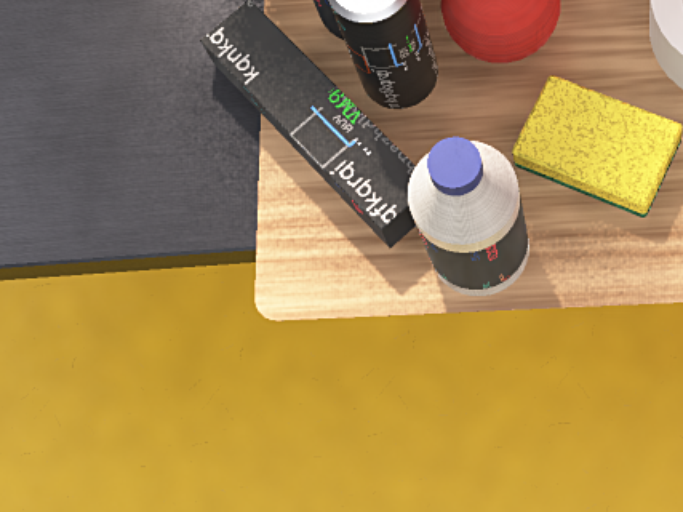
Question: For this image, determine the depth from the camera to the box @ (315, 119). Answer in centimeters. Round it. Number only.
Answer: 91

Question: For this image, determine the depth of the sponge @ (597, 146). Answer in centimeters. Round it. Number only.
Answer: 88

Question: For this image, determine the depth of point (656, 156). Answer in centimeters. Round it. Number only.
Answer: 87

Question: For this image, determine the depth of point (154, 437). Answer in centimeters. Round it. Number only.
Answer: 163

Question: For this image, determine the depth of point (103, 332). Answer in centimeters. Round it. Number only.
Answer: 169

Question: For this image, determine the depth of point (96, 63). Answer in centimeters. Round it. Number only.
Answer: 100

